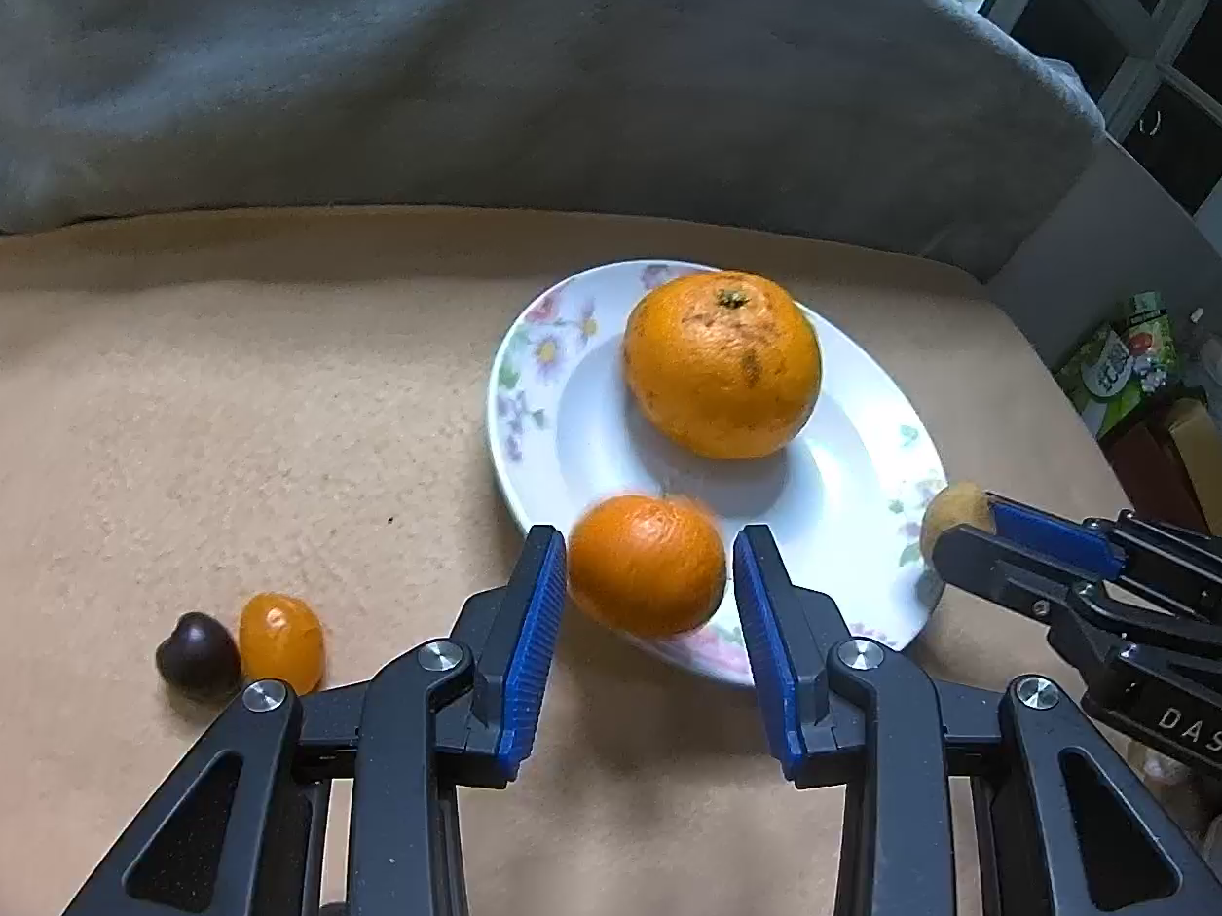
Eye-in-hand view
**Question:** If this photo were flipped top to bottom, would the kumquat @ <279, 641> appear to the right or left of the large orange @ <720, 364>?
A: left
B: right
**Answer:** A

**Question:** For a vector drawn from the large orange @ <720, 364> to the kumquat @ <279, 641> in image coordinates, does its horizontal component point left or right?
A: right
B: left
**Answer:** B

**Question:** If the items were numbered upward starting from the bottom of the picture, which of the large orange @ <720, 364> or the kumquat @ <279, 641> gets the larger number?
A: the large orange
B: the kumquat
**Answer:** A

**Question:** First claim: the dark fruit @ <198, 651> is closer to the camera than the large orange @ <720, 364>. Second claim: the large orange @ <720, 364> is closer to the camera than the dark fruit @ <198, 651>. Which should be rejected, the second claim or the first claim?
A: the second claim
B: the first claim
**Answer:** A

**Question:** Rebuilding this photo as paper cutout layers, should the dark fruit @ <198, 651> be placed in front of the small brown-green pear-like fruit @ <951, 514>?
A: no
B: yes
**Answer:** B

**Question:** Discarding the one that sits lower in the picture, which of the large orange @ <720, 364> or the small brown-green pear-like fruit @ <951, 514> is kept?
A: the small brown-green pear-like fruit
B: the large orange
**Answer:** B

